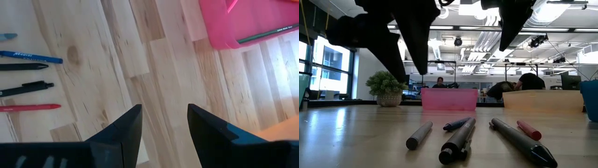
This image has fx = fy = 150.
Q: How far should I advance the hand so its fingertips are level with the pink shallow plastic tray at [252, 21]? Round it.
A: 22 centimeters
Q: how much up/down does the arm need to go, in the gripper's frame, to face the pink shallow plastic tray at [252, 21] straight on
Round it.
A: up by 7 centimeters
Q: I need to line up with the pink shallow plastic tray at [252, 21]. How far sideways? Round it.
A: right by 18 centimeters
